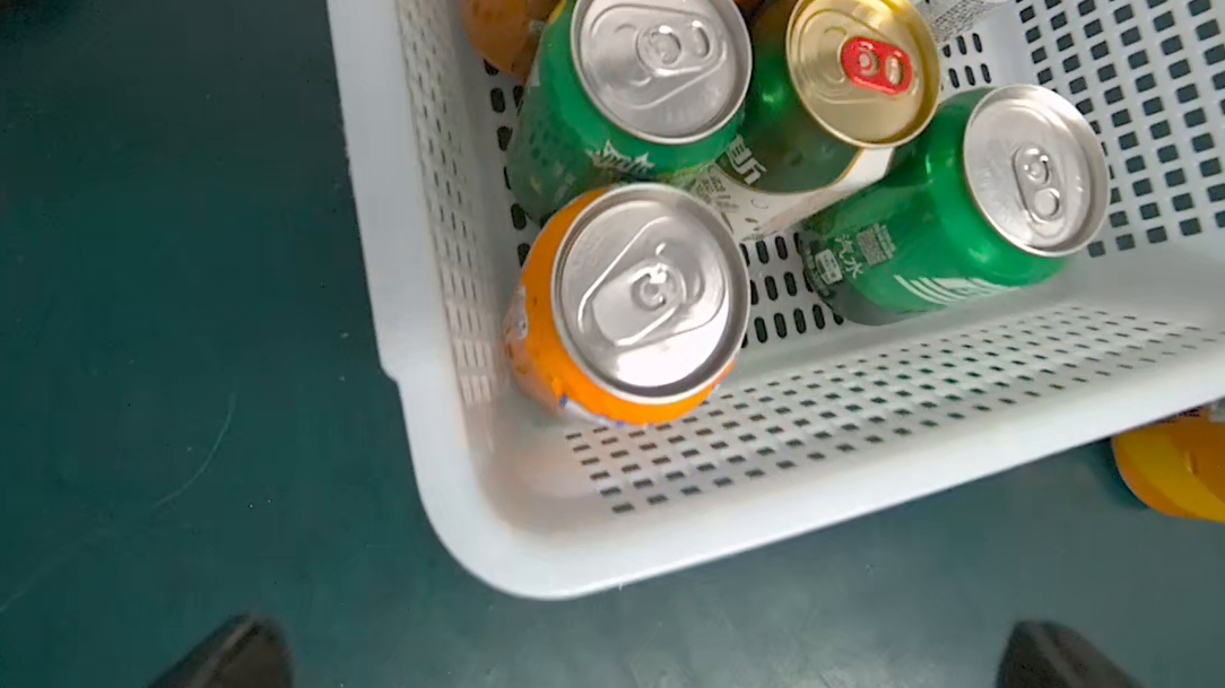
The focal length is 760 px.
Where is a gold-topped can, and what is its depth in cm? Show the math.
Position in the image: (842, 80)
Edge pixels: (752, 56), (883, 172)
Apparent size = √((883 − 752)² + (172 − 56)²) = 175 px
Real size ≈ 5.3 cm
Depth = focal length × real size ÷ apparent size = 760 × 5.3 ÷ 175 = 23.0 cm
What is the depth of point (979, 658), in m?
0.331
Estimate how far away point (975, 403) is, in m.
0.256
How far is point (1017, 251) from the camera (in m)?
0.235
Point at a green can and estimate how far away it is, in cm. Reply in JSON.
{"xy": [992, 198], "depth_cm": 23.6}
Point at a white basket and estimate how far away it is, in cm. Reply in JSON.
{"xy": [1212, 293], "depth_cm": 31.2}
